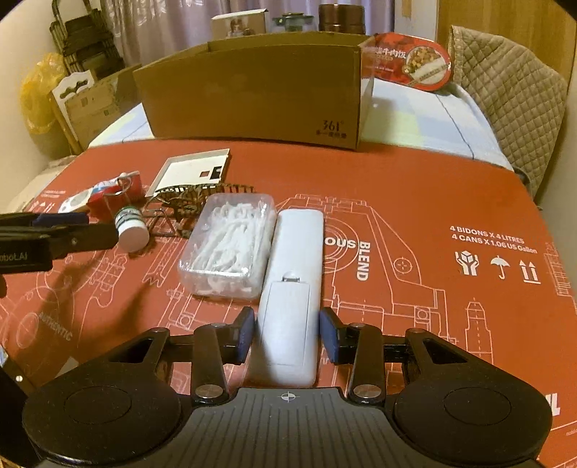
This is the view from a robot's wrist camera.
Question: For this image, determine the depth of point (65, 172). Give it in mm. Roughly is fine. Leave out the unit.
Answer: 382

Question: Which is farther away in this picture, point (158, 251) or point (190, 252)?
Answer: point (158, 251)

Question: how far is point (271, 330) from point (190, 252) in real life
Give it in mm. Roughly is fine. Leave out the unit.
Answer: 93

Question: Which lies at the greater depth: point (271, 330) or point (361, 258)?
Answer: point (361, 258)

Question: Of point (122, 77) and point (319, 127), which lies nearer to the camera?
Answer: point (319, 127)

